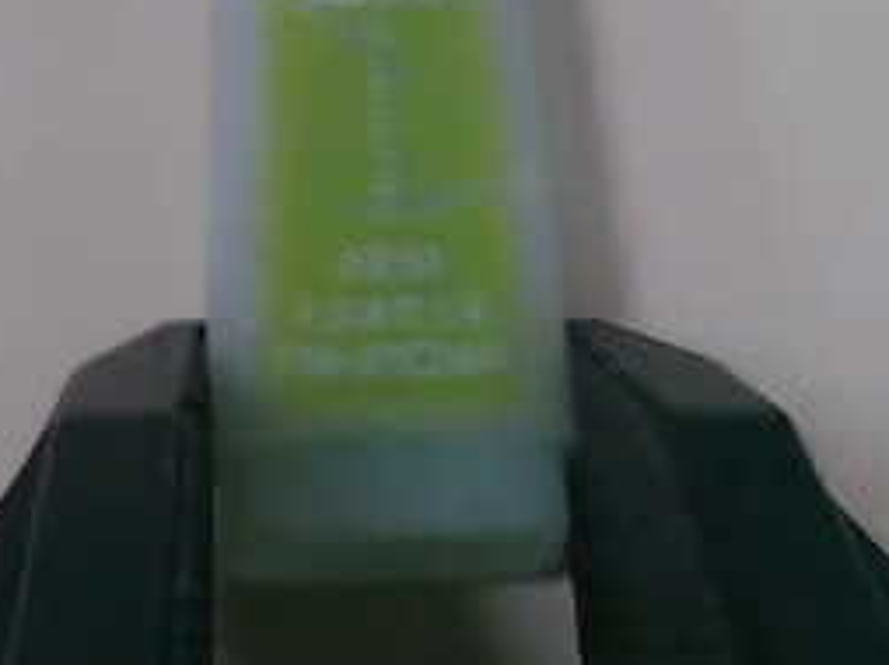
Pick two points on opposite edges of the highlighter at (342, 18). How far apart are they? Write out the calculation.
Real span ~ 2.2 cm
Opposite edges: (214, 25), (522, 9)
Span in the image = sqrt((522 - 214)**2 + (25 - 9)**2) = 308 px
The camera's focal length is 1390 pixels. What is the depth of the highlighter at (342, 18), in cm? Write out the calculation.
Depth = focal length * real span / span in the image = 1390 * 2.2 / 308 = 9.9 cm
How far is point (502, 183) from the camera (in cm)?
9.2
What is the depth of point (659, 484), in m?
0.072
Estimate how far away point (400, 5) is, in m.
0.099
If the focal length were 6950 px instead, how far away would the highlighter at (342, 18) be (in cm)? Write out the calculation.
Depth = focal length * real span / span in the image = 6950 * 2.2 / 308 = 49.6 cm
